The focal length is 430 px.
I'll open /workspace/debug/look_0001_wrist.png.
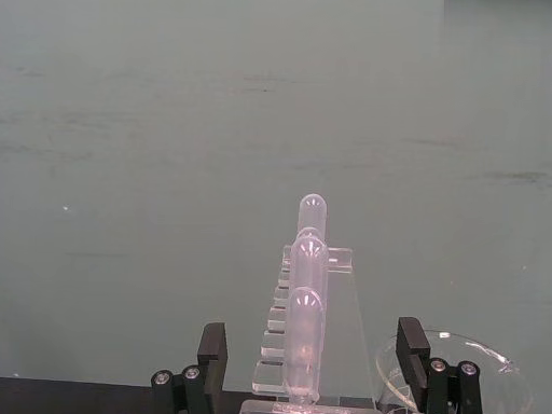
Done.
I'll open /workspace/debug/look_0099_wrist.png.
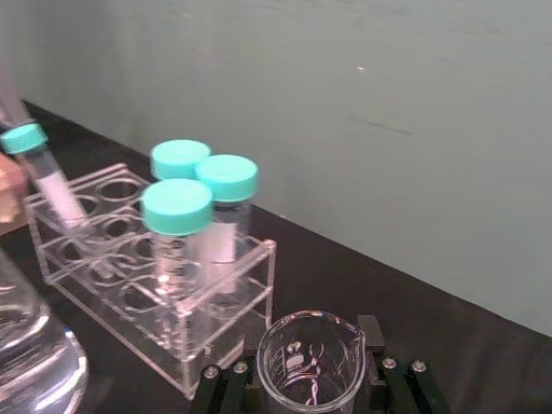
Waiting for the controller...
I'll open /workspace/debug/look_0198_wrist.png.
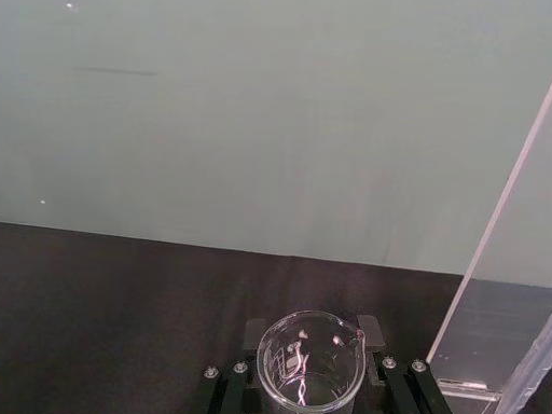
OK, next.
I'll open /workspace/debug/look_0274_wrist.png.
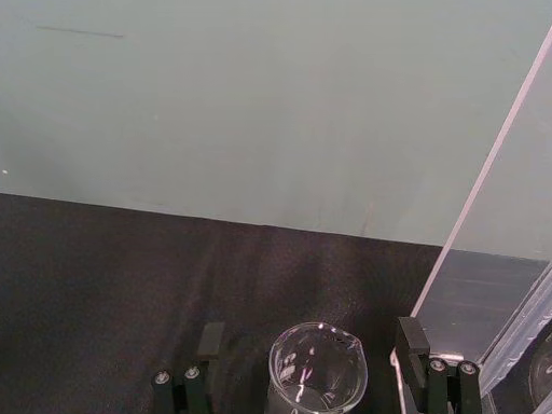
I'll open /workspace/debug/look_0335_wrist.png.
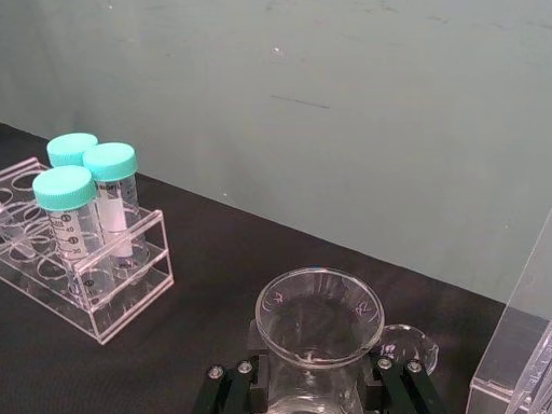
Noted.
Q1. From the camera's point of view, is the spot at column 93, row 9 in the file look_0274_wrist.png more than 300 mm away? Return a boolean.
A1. true

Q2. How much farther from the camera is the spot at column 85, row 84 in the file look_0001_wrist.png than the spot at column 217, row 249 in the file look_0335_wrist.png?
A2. 304 mm

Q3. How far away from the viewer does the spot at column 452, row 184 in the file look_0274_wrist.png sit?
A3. 707 mm

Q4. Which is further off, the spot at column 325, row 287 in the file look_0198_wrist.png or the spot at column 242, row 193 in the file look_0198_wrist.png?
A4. the spot at column 242, row 193 in the file look_0198_wrist.png

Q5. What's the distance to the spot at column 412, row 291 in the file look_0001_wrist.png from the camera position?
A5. 760 mm

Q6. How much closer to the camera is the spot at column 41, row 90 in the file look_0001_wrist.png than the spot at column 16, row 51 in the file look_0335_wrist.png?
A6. 418 mm

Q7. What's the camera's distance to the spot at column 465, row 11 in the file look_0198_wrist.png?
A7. 508 mm

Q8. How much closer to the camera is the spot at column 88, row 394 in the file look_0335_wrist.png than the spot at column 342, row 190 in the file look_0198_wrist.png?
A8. 437 mm

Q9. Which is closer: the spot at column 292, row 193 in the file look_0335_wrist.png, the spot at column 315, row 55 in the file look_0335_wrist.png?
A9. the spot at column 315, row 55 in the file look_0335_wrist.png

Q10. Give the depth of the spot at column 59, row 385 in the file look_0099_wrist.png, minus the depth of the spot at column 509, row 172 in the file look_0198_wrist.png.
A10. -425 mm

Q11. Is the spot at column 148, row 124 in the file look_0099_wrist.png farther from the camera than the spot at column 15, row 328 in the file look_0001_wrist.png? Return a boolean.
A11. true

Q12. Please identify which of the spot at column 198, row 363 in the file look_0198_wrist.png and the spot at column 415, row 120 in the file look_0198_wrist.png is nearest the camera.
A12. the spot at column 198, row 363 in the file look_0198_wrist.png

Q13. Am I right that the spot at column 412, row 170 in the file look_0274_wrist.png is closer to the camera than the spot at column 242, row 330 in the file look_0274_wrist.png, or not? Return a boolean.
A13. false

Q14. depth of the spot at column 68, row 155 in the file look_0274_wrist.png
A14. 733 mm

